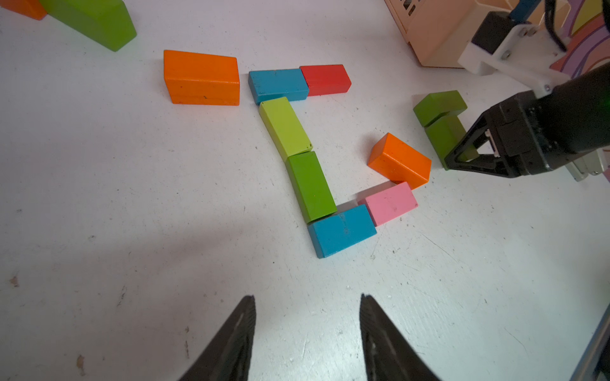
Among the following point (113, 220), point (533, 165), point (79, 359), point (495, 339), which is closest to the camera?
point (79, 359)

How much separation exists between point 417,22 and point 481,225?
29.9cm

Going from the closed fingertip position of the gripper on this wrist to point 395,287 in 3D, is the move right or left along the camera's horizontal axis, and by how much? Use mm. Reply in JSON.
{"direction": "right", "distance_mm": 86}

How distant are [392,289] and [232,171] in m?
0.18

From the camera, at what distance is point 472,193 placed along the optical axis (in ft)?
0.92

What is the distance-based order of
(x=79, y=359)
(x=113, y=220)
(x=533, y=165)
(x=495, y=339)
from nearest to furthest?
1. (x=79, y=359)
2. (x=113, y=220)
3. (x=533, y=165)
4. (x=495, y=339)

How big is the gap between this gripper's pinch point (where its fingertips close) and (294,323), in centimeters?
8.9

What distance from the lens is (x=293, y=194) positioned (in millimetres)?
204

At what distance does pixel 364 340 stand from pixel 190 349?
12.4 cm

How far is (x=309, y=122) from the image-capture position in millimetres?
239

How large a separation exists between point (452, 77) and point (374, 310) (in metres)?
0.43

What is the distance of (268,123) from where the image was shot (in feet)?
0.70

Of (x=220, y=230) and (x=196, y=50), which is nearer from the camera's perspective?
(x=220, y=230)

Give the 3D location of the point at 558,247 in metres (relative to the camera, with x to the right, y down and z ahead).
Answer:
(0.356, 0.079, 0.299)

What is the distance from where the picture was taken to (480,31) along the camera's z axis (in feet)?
0.73

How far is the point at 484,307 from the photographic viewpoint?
0.747ft

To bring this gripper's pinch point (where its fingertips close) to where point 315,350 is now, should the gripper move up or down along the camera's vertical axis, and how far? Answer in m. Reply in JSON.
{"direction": "down", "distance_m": 0.069}

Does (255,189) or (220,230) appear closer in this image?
(220,230)

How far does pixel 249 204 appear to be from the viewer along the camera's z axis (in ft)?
0.62

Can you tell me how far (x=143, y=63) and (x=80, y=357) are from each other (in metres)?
0.22

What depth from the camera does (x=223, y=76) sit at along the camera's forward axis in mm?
189

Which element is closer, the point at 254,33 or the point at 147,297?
the point at 147,297

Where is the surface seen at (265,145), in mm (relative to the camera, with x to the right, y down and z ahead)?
(-40, -39, 212)

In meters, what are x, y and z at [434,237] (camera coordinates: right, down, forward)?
(0.144, 0.052, 0.239)

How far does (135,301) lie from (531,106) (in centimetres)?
34.6

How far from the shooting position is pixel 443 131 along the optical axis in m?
0.28

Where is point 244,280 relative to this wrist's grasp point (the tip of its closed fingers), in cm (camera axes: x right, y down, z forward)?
(-4.8, 1.8, 7.2)
